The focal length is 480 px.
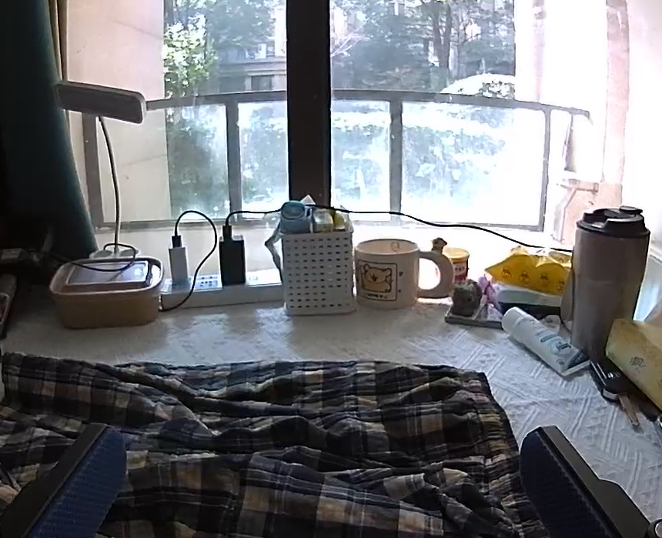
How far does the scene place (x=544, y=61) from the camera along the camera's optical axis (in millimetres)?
1961

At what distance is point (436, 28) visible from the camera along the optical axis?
200.7 centimetres

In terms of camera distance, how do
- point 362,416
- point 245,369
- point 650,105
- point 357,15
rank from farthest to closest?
point 357,15 > point 650,105 > point 245,369 > point 362,416

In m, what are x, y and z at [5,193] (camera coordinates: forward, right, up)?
(0.646, -0.540, 0.133)

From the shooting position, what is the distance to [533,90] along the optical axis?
2030 mm

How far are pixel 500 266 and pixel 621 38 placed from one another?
6.381ft

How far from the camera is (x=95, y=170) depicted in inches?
86.12

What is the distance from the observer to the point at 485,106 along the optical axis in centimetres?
211.9

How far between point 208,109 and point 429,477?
2186 millimetres

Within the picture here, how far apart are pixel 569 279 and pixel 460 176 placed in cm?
181.5

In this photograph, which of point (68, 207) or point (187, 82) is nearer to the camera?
point (68, 207)

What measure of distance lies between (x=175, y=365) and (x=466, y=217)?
2010 millimetres

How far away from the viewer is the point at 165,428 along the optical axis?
0.353m

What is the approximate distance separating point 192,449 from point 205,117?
2103 mm

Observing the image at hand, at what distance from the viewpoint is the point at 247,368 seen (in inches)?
18.56

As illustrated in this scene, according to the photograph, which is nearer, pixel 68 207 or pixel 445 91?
pixel 68 207

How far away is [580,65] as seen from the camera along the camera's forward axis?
189.6 centimetres

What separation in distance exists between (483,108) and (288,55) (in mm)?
1705

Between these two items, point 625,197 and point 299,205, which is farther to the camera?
point 625,197

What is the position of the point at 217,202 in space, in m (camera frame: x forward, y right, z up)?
(2.320, -0.568, 0.336)

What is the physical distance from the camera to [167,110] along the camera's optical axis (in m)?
2.159

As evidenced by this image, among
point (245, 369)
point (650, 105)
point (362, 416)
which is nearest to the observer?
point (362, 416)

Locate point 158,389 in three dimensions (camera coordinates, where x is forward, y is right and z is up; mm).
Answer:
(431, -168, -117)
